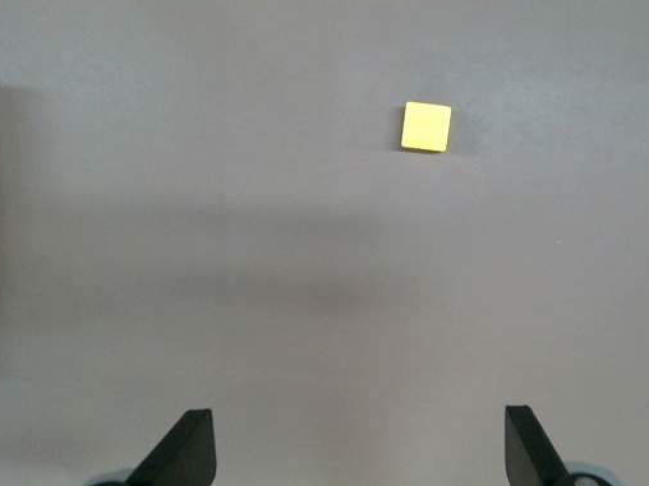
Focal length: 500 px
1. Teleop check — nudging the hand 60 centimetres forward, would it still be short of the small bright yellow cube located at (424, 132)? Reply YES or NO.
NO
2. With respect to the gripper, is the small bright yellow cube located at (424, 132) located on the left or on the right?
right
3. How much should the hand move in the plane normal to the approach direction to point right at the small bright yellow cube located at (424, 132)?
right: 5.0 centimetres / up: 13.0 centimetres
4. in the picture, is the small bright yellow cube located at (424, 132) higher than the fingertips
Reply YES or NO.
YES
